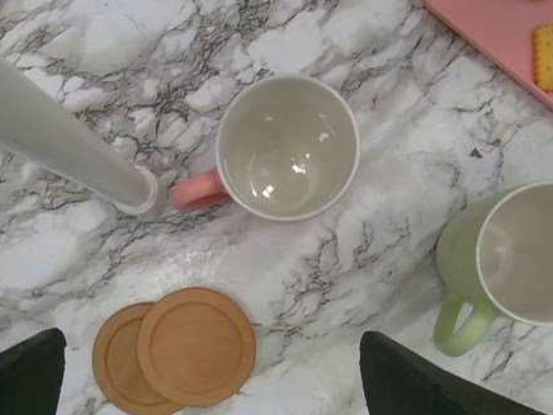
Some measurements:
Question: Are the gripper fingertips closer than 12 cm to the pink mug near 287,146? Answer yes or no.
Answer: No.

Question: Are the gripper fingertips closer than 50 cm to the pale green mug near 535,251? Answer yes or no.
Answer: Yes.

